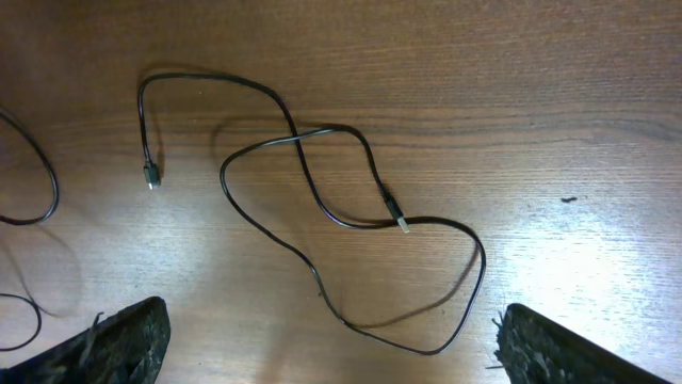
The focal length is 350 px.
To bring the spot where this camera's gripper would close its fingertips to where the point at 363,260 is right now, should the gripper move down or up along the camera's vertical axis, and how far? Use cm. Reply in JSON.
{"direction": "down", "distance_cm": 2.6}

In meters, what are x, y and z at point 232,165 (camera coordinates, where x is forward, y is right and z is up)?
(0.290, -0.088, 0.021)

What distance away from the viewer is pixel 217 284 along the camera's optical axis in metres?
0.344

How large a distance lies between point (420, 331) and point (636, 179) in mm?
204

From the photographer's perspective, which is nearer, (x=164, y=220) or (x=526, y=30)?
(x=526, y=30)

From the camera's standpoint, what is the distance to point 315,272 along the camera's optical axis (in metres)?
0.314

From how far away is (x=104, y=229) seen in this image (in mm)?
346

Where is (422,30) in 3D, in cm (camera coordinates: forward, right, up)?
(22.5, 5.5, 10.5)

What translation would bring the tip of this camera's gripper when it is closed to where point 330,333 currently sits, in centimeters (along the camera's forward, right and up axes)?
(24.4, -0.7, -10.5)

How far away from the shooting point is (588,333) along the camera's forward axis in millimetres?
284

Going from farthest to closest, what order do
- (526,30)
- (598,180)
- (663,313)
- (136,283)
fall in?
(136,283), (663,313), (598,180), (526,30)

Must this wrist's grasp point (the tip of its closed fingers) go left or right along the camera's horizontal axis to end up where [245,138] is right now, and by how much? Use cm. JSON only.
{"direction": "left", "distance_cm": 7.4}

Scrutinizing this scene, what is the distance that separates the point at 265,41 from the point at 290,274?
0.199 meters

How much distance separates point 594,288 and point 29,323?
618 mm

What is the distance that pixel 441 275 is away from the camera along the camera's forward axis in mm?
290

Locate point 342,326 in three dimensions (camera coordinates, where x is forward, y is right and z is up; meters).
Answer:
(0.333, 0.004, -0.131)

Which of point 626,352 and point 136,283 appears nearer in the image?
point 626,352

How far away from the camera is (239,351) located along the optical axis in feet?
1.232

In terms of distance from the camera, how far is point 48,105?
0.304 m

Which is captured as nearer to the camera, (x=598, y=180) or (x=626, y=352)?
(x=598, y=180)

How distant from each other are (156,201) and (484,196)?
0.285 m

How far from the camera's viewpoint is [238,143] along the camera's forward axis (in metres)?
0.281

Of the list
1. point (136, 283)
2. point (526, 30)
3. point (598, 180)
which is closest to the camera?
point (526, 30)

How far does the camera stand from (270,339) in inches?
14.12

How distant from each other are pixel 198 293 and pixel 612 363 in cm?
35.8

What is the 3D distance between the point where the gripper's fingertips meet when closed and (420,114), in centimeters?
18.4

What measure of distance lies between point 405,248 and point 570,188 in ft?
0.418
